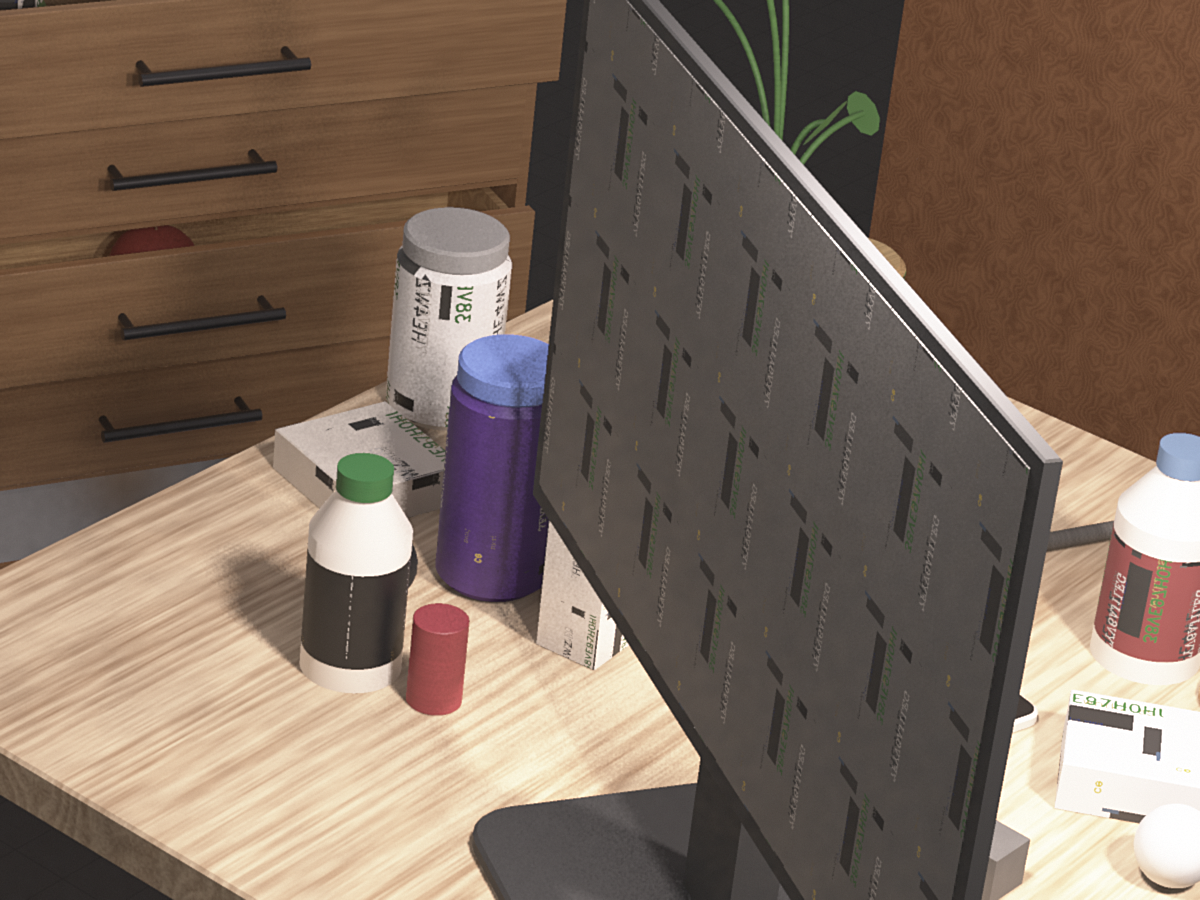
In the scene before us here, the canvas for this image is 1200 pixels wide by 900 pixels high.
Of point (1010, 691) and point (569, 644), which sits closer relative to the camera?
point (1010, 691)

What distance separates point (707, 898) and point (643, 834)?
0.074 m

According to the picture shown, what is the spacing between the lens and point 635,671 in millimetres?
1997

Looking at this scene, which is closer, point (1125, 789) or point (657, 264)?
point (657, 264)

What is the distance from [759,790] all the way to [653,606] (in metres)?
0.144

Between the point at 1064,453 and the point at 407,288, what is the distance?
424 millimetres

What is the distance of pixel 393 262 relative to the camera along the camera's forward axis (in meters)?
3.256

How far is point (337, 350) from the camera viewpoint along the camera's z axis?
332.6cm

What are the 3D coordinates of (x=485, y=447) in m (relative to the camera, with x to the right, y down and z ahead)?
(-0.062, -0.001, 1.990)

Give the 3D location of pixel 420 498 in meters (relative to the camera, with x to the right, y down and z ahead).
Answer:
(-0.104, 0.028, 2.112)

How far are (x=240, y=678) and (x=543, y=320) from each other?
468mm

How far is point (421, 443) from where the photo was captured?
213.6 centimetres

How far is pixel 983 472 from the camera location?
143.2cm

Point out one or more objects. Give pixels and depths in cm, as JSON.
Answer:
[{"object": "cylinder", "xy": [437, 659], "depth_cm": 192.2}]

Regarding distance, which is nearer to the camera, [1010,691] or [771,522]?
[1010,691]

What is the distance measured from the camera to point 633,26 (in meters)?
1.748

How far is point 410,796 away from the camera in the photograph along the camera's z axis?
6.151ft

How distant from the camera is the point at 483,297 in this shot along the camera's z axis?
2.162 meters
